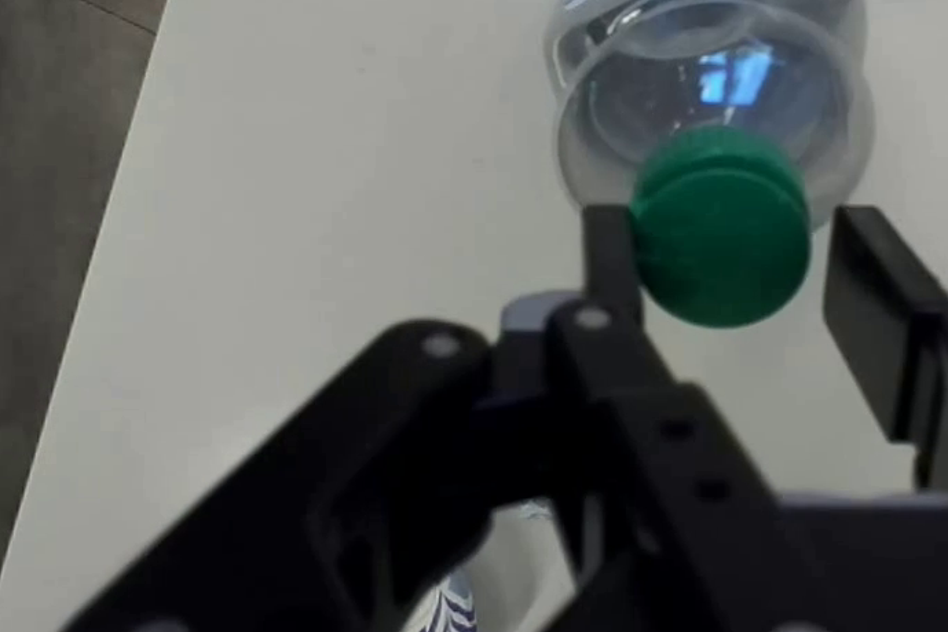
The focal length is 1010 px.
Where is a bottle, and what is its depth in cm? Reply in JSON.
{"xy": [709, 22], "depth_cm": 20.9}
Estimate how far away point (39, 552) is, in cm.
54.4
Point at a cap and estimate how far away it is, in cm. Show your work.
Location: (721, 211)
Opposite edges: (706, 128), (736, 325)
Size in the image = sqrt((736 - 706)^2 + (325 - 128)^2) = 199 px
Actual size: about 3.5 cm
Depth = focal length * actual size / size in the image = 1010 * 3.5 / 199 = 17.8 cm
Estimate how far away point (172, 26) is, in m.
0.41
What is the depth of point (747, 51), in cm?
20.3
